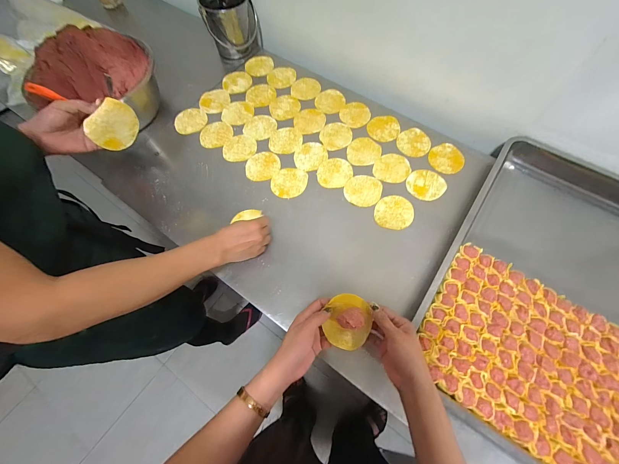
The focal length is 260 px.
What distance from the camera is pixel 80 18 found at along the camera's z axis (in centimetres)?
79.1

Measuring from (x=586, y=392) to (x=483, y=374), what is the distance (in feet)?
0.517

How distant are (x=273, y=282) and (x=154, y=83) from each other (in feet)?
1.951

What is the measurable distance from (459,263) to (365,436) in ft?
3.003

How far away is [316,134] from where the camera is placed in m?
0.677

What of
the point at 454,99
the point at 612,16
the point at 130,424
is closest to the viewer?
the point at 612,16

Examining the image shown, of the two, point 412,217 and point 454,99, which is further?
point 454,99

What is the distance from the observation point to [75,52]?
0.549 meters

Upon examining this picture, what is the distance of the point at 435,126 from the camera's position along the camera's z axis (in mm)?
696

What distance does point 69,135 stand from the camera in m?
0.439

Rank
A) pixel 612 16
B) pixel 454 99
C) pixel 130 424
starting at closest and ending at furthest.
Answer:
pixel 612 16 < pixel 454 99 < pixel 130 424

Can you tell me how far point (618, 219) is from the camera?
56.8cm

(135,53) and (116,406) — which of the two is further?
(116,406)

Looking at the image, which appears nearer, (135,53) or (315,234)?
(315,234)

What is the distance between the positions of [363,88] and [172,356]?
52.46 inches

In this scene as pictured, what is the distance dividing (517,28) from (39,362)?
1085 millimetres

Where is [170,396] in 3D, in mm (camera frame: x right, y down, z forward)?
(-616, 729, 1175)

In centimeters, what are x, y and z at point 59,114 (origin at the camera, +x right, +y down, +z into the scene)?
(-39.5, -18.6, 41.9)

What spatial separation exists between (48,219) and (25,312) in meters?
0.191

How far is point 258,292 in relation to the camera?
524mm

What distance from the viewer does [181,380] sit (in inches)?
46.85

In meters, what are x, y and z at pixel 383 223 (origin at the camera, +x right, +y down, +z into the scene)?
(0.162, -0.020, 0.576)

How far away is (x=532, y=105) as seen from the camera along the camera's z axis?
57.6 cm
